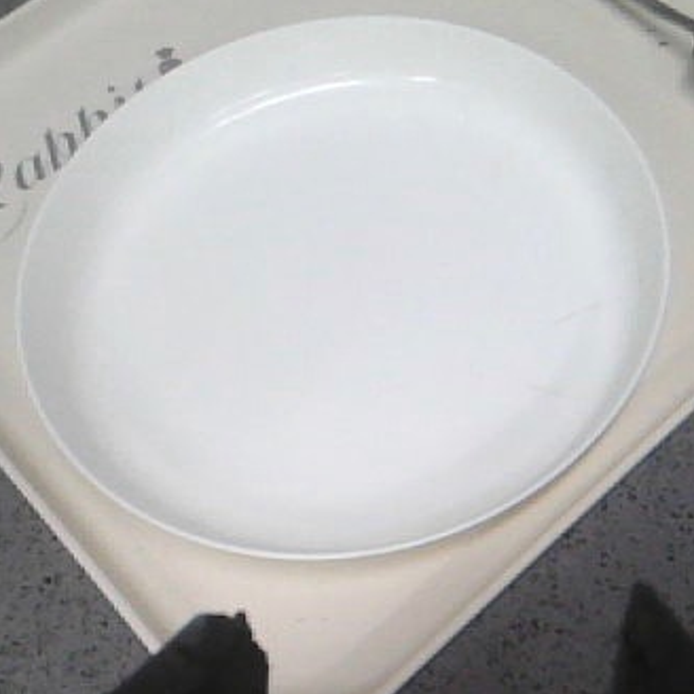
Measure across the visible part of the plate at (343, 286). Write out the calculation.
True span ≈ 18.2 cm
Edge pixels: (20, 287), (665, 287)
Span in pixels = 665 − 20 = 645 px
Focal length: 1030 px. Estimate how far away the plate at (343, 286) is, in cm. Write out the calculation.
Depth = focal length × true span / span in pixels = 1030 × 18.2 / 645 = 29.1 cm
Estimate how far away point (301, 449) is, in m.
0.287
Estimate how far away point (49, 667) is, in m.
0.269
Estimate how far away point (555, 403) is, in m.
0.284
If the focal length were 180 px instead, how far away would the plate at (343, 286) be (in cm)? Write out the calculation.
Depth = focal length × true span / span in pixels = 180 × 18.2 / 645 = 5.1 cm
